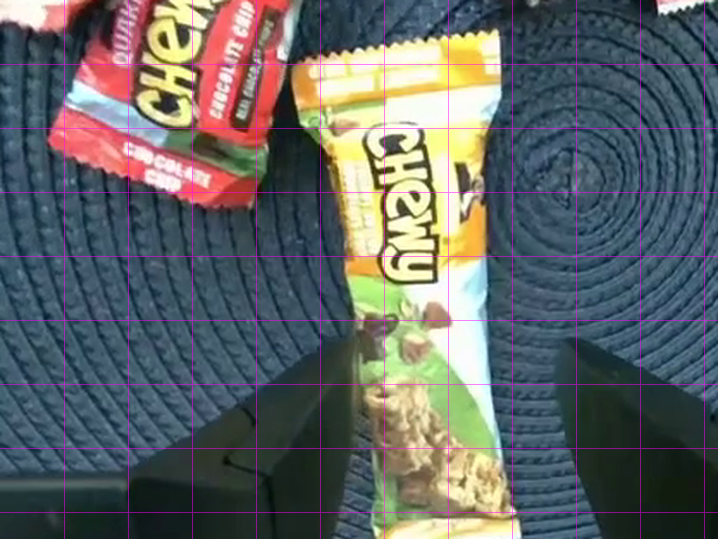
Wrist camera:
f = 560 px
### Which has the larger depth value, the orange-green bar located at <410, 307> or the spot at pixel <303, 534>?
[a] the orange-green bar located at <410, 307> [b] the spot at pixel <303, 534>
a

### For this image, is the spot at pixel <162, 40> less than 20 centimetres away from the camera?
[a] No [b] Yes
b

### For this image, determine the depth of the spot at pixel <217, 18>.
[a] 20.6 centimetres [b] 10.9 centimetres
b

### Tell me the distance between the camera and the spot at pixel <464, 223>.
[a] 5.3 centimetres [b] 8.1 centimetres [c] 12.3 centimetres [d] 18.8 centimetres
c

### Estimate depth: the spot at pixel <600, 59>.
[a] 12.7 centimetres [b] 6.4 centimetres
a

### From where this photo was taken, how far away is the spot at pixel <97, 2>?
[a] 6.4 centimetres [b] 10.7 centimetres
b

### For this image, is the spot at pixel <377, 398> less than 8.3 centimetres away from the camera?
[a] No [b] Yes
a

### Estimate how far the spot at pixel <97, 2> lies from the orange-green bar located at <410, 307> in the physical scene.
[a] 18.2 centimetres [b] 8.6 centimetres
b

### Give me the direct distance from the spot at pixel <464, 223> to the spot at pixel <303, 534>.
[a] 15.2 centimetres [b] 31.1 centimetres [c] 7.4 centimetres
c

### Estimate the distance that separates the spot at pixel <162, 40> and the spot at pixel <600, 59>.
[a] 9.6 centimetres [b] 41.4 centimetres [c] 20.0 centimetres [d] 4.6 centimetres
a

